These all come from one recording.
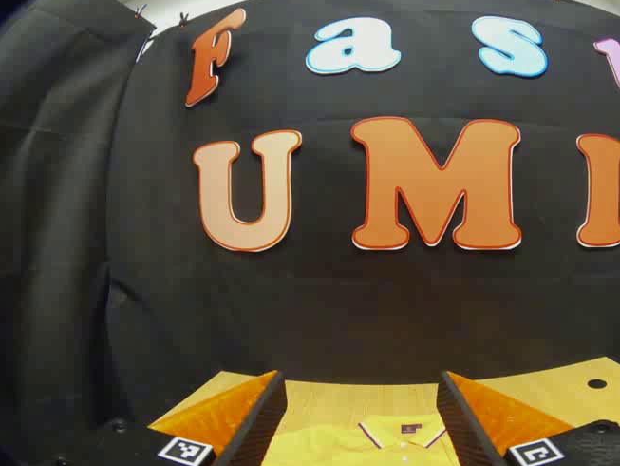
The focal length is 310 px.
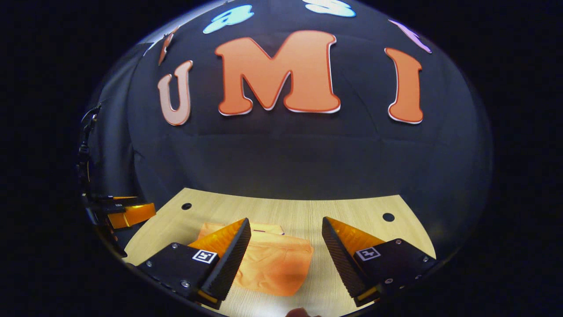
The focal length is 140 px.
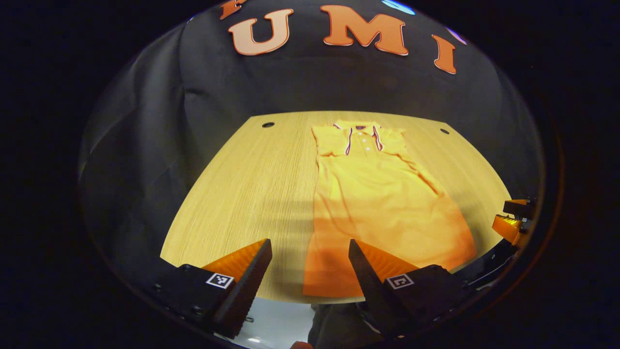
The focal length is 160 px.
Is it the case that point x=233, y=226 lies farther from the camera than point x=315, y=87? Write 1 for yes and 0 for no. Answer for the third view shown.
0
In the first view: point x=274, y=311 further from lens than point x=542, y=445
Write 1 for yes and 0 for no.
1
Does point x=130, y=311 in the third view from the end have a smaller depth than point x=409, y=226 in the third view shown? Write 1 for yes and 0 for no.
0
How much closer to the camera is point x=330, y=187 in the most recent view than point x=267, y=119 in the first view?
38.5 cm
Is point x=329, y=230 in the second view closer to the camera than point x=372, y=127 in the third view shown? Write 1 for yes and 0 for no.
1
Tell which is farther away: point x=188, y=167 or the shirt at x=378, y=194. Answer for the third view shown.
Point x=188, y=167
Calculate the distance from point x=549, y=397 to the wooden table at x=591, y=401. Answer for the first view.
Approximately 11.3 cm
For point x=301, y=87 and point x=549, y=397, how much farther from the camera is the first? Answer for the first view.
Approximately 26.6 cm
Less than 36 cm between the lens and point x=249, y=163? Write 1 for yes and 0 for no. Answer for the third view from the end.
0
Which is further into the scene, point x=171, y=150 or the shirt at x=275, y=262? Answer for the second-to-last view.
Point x=171, y=150
